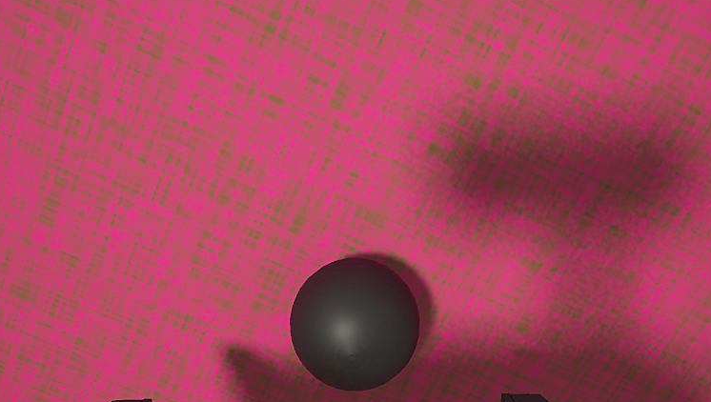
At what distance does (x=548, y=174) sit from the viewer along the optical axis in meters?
0.17

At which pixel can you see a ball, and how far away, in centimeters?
[355, 324], 14.4 centimeters

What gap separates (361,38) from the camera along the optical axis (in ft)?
0.53

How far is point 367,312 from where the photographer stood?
0.14 metres

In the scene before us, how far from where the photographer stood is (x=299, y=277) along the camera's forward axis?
0.598 feet

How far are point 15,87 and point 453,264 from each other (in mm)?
151

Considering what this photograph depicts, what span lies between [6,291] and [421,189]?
5.88 inches

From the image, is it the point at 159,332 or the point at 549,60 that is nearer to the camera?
the point at 549,60

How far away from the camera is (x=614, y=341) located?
183mm

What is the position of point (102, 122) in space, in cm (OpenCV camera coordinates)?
(-8.1, -2.5, 17.2)

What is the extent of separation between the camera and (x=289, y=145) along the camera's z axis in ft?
0.56

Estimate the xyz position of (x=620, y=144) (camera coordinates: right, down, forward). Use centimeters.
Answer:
(8.3, -1.8, 16.6)

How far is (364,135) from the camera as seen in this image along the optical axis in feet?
0.55

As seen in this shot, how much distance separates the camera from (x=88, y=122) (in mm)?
172

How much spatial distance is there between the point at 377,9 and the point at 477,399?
13.8cm

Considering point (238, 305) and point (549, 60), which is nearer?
point (549, 60)

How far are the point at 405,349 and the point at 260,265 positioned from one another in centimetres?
5.9
